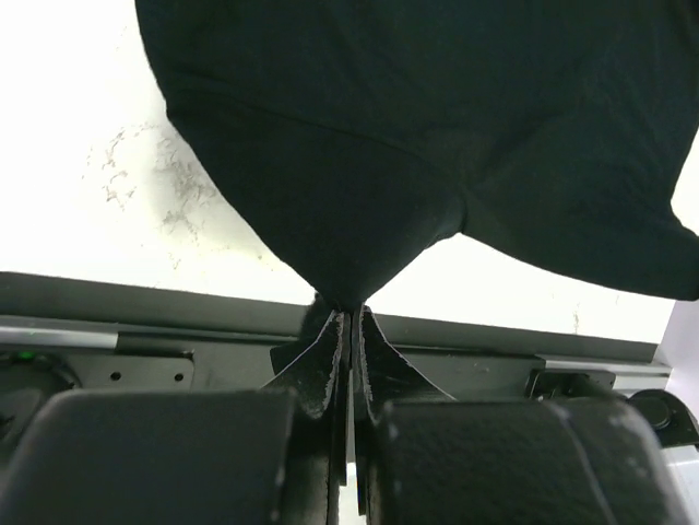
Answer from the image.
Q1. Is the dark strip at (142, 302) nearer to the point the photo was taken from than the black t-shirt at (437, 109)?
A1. yes

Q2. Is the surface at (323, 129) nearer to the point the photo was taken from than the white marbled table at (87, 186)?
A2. no

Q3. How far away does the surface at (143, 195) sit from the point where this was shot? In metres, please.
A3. 0.275

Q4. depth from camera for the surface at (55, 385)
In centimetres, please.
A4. 24.7

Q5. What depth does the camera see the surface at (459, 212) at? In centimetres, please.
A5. 38.1

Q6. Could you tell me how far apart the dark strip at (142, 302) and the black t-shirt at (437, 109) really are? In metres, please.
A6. 0.271

